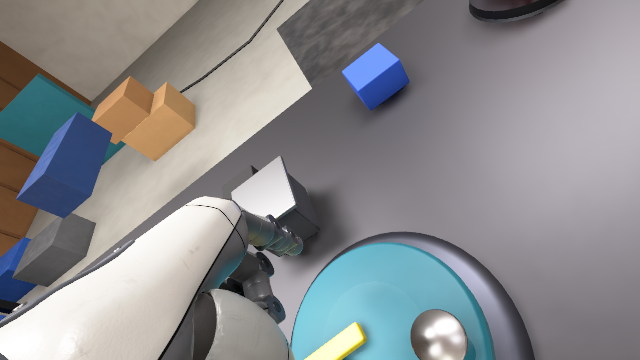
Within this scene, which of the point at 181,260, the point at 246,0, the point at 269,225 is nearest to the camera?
the point at 181,260

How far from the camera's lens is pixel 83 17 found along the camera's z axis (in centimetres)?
604.0

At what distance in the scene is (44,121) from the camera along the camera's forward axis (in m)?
3.488

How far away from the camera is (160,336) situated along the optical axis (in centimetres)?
7.1

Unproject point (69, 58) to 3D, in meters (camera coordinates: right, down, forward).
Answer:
(-5.085, -2.466, 6.404)

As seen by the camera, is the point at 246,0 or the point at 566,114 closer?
the point at 566,114

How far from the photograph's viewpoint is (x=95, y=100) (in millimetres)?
6842

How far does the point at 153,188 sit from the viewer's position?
2.787 metres

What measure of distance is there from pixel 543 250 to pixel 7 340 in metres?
0.275

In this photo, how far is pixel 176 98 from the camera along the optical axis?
3.022 metres

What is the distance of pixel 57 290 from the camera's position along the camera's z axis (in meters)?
0.073

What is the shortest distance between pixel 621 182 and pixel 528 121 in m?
0.085

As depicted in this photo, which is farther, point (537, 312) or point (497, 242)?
point (497, 242)

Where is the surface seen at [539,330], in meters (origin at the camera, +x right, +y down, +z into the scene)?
(0.142, 0.097, 0.204)

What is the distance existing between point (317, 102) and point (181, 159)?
8.551 feet

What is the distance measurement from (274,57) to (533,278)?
293.1 cm

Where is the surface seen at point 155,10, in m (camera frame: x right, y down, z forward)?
(-3.280, -3.380, 6.291)

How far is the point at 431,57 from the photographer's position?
396 mm

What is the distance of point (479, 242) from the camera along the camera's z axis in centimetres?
25.1

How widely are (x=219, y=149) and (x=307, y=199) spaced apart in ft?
7.461

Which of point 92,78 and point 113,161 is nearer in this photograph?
point 113,161

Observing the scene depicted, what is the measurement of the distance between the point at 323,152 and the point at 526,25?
0.265 metres

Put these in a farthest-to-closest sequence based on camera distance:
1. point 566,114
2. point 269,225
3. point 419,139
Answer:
point 419,139 > point 566,114 > point 269,225
